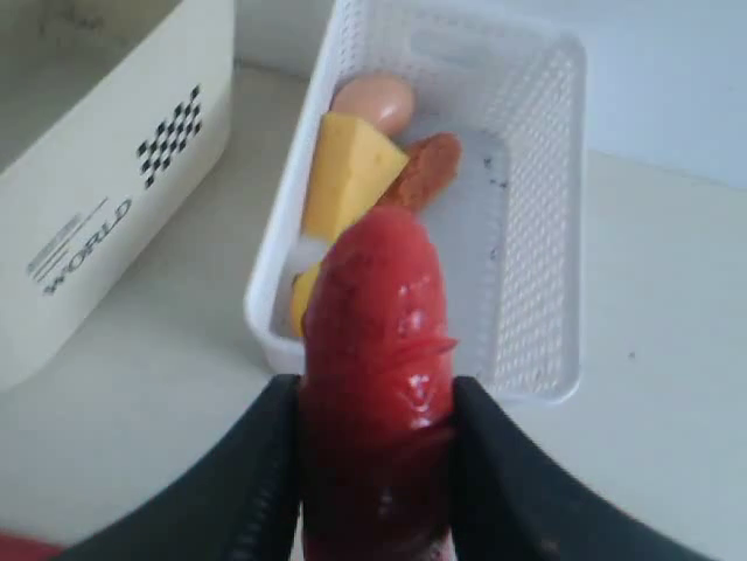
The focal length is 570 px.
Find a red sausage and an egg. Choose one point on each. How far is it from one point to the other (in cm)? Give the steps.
Red sausage: at (375, 394), depth: about 9.0 cm
Egg: at (379, 98), depth: about 36.0 cm
Gap in the image plane: about 12.1 cm
Depth gap = 36.0 - 9.0 = 27.0 cm
Total distance = sqrt(gap in the image plane^2 + depth gap^2) = sqrt(12.1^2 + 27.0^2) = 29.6 cm
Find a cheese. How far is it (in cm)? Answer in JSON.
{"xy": [356, 164], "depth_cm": 33.1}
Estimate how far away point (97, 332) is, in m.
0.31
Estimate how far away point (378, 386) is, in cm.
9.0
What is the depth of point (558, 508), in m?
0.07
